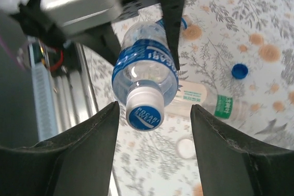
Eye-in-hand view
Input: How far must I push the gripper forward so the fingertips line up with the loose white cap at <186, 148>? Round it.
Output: That'd be 3in.
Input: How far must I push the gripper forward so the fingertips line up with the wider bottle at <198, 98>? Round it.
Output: That'd be 5in.
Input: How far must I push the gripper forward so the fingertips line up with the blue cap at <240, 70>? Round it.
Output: That'd be 8in.
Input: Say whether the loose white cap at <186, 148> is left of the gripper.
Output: no
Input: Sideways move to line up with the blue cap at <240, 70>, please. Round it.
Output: Looks like 7in right.
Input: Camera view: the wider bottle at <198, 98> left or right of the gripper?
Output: Going by the photo, right.
